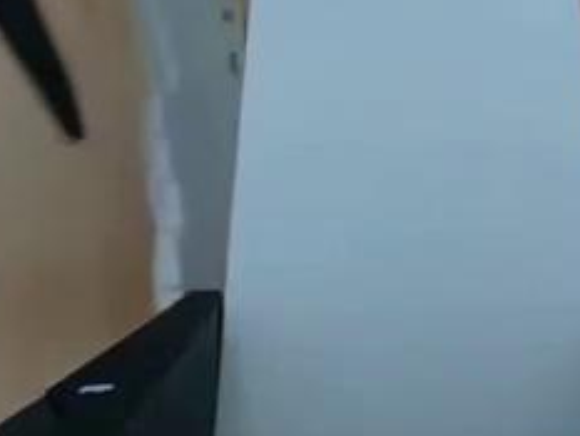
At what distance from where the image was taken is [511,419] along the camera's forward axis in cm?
9.6

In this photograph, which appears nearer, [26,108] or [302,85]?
[302,85]

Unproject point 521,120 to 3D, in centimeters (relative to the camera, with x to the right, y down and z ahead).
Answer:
(3.3, -1.4, 11.2)

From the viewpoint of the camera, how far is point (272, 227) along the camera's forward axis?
10.8 centimetres

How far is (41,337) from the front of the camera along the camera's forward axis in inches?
8.54

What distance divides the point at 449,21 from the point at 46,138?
0.17 meters

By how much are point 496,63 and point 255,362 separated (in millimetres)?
55

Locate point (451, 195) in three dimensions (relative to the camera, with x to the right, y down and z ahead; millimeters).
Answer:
(22, -3, 108)

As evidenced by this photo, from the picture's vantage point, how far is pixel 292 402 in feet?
0.33

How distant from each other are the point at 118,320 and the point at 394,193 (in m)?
0.13

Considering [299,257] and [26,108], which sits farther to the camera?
[26,108]

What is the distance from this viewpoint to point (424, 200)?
4.26 inches

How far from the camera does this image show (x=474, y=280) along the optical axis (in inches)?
4.06

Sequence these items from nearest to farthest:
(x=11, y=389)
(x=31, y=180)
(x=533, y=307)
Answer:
(x=533, y=307)
(x=11, y=389)
(x=31, y=180)

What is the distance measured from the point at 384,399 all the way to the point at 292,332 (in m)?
0.01

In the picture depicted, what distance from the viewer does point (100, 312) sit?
0.22 meters

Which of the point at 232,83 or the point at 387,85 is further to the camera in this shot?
the point at 232,83

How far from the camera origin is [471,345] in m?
0.10

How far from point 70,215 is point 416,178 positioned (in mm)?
153

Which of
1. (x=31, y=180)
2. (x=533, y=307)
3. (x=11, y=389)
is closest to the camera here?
(x=533, y=307)

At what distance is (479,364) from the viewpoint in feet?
0.32

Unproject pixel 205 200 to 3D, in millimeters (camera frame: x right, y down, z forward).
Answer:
(-24, -5, 237)
